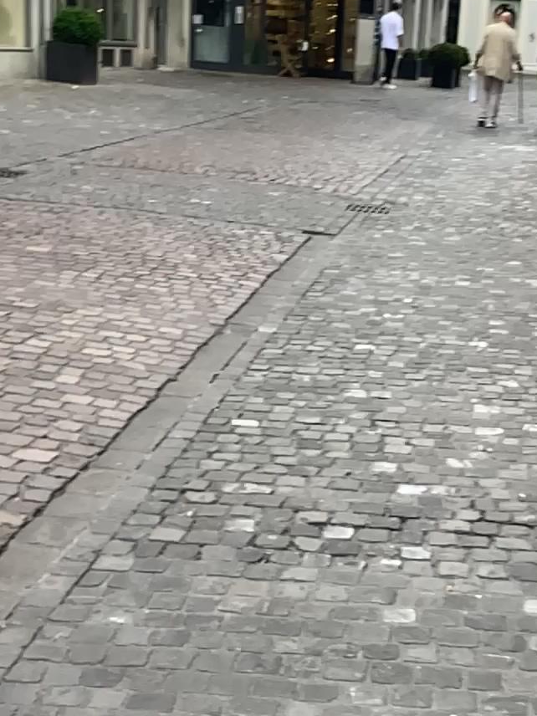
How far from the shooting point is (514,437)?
4675 mm

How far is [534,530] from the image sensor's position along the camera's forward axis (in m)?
3.80

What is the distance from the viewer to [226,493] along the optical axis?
4050 millimetres

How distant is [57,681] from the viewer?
288 centimetres

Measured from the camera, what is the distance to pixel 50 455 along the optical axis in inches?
169

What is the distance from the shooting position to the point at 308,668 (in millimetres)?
2961
